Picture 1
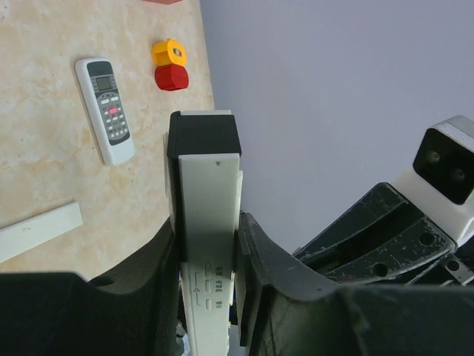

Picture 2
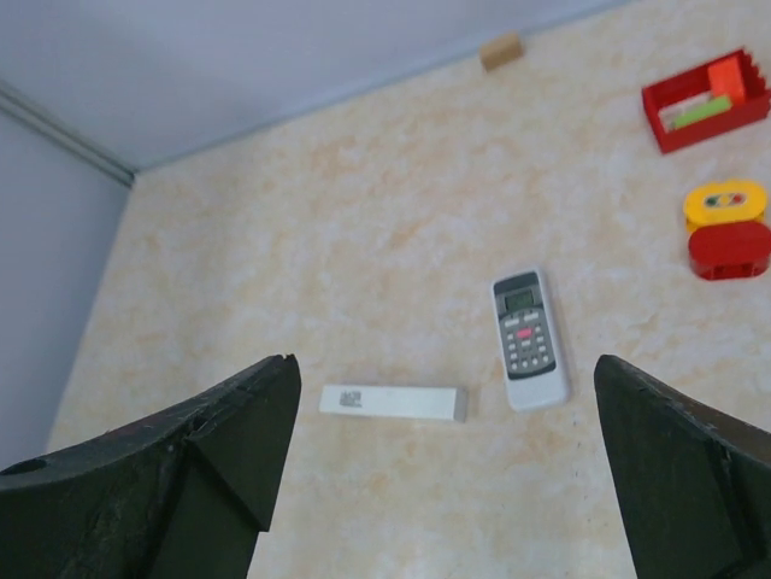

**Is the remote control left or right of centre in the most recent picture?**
right

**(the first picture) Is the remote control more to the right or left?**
left

